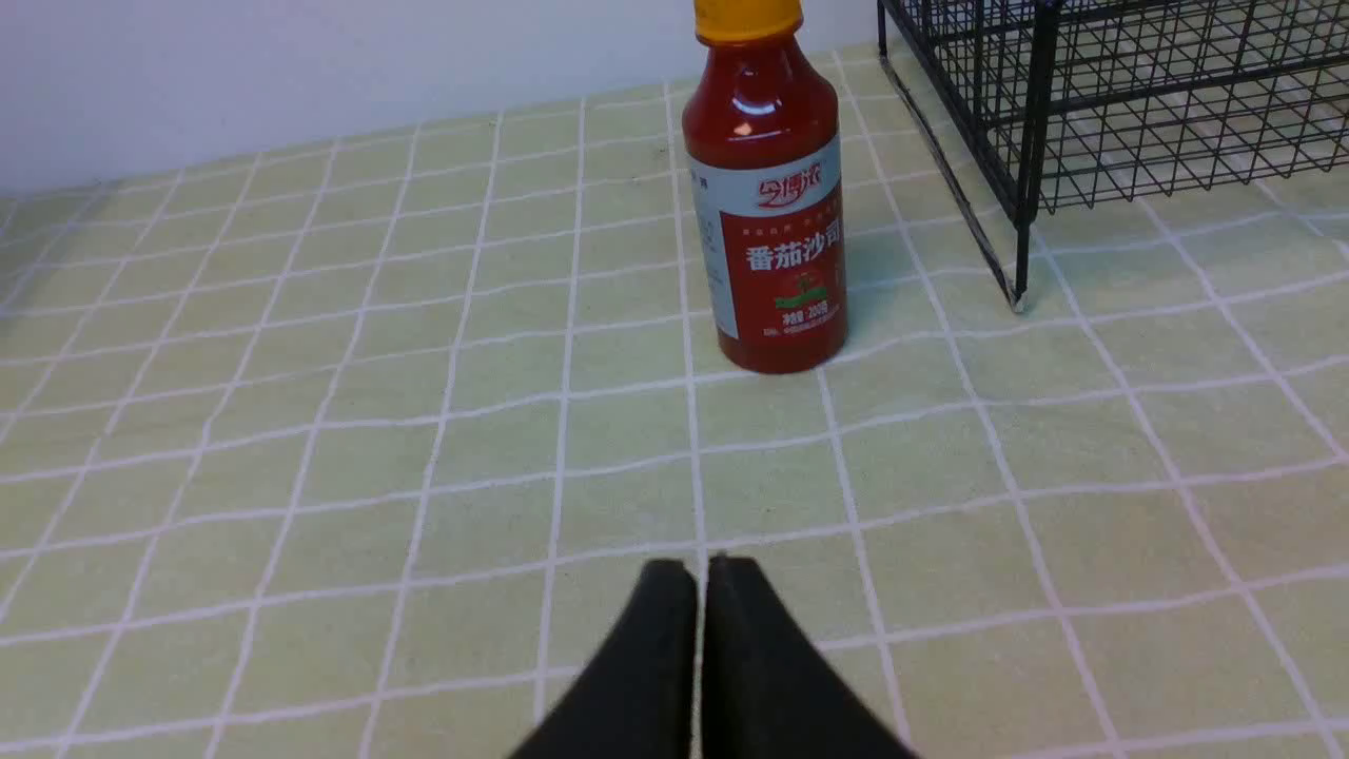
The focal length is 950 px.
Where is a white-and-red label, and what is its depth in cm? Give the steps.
Pixel: (770, 209)
Edge pixels: (704, 254), (842, 233)
Span in the image = √((842 − 704)² + (254 − 233)²) = 140 px
Actual span ≈ 4.7 cm
Distance from the camera = focal length × actual span / span in the image = 950 × 4.7 / 140 = 31.9 cm
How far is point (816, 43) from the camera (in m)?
0.539
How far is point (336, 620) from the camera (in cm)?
29.8
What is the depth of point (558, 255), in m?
0.435
